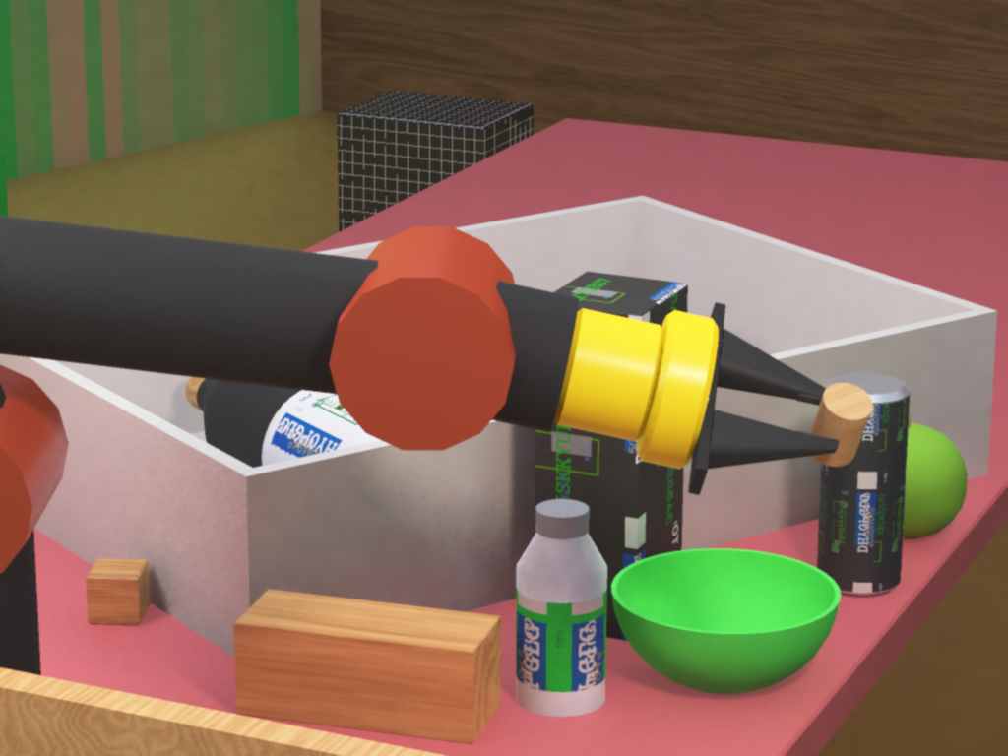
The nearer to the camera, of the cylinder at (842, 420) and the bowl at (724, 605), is the cylinder.
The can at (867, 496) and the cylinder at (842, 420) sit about 0.35 m from each other.
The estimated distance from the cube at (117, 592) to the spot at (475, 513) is 0.22 m.
